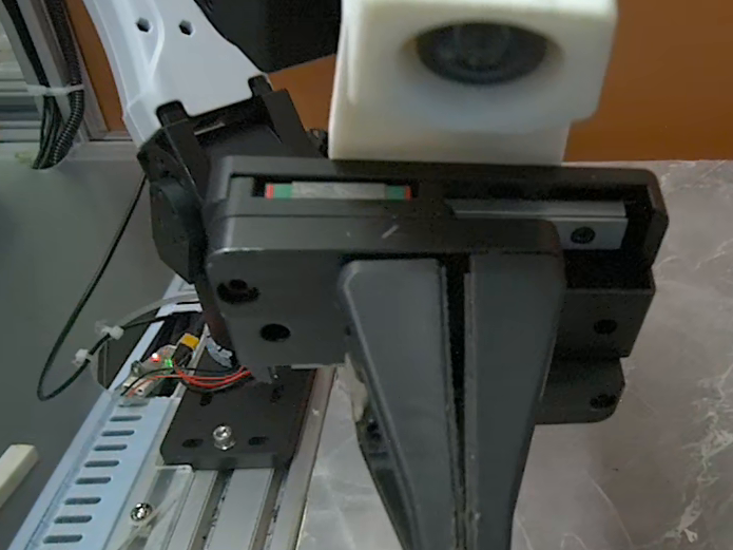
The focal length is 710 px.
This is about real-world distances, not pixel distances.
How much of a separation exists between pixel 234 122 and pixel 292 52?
14.1 centimetres

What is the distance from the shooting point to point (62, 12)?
0.730 metres

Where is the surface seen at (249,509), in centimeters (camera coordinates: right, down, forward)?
(-5.6, 11.5, 38.9)

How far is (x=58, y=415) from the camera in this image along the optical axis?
18.31 inches

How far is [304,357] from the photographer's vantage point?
0.183m

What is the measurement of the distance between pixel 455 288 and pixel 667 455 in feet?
0.906

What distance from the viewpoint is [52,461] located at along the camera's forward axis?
434mm

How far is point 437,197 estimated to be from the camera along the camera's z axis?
0.508 ft

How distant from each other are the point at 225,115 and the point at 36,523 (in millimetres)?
213

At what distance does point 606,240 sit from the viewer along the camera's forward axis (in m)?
0.161

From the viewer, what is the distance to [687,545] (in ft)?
1.044

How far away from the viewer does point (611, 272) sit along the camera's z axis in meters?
0.166

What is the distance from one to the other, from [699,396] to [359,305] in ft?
1.078

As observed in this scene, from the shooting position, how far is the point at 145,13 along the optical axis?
376 millimetres

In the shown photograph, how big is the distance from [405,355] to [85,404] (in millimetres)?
374

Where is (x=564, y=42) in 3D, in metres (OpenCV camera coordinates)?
(0.025, -0.027, 0.088)

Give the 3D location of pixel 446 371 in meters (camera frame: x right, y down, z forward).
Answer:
(0.016, 0.017, 0.136)

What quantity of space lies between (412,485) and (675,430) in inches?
11.88
